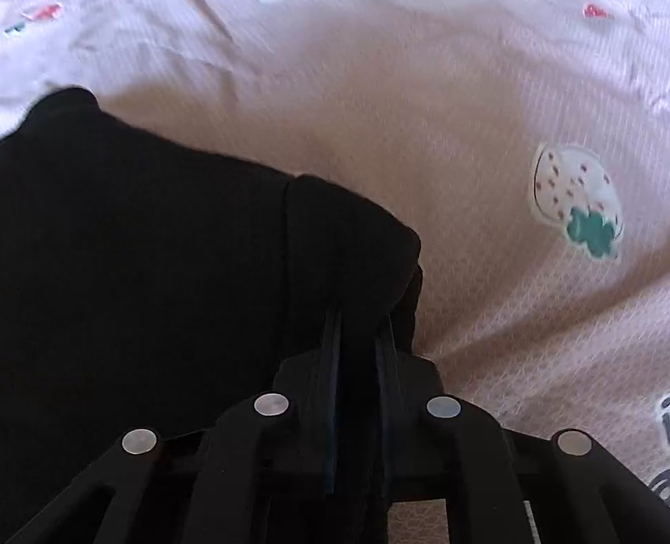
| farther from camera (point <288, 111> vs point <612, 335>) | point <288, 111> |
| nearer item, point <100, 21> vs point <50, 237> | point <50, 237> |
| nearer of point <345, 249> and point <546, 291> | point <345, 249> |
| point <182, 470> distance from lens (cm) | 6.9 |
| range point <50, 237> to point <288, 111> (cm) | 14.3 |
